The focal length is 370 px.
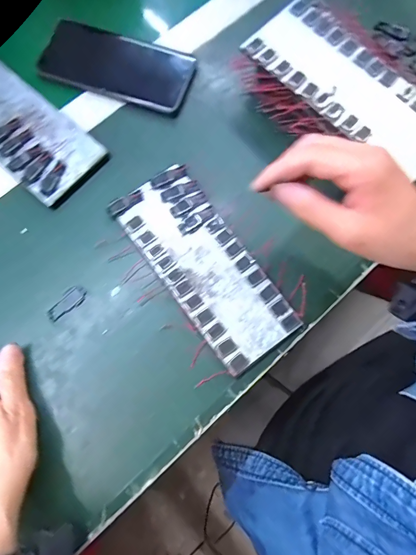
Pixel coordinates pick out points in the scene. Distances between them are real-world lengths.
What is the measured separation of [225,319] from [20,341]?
0.192m

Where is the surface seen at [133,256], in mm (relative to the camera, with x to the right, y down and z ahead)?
(-72, -20, 357)

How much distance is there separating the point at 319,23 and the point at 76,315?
358 mm

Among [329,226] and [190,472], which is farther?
[190,472]

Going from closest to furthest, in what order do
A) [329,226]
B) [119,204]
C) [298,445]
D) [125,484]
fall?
[329,226] < [125,484] < [119,204] < [298,445]

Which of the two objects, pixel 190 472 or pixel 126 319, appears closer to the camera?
pixel 126 319

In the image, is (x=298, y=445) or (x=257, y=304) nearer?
(x=257, y=304)

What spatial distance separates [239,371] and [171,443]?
87 mm

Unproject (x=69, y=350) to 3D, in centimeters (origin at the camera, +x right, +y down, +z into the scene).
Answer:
(-12.7, 6.7, 34.0)

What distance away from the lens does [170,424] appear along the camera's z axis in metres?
0.328

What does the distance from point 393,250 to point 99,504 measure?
0.308 meters

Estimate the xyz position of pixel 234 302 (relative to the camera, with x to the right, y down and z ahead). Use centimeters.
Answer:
(2.4, 2.3, 34.5)

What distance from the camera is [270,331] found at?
1.110 feet

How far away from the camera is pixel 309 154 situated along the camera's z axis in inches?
9.81

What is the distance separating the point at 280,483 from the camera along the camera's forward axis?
381 millimetres

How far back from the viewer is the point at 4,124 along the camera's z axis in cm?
38.3

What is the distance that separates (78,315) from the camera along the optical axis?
34.7cm

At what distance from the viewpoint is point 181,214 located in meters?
0.361

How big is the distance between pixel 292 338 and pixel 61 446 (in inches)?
8.88

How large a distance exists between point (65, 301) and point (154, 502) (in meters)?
0.813

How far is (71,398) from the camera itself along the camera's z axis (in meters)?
0.331

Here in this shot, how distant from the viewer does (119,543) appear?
895 mm

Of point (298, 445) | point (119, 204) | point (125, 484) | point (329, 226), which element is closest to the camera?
point (329, 226)
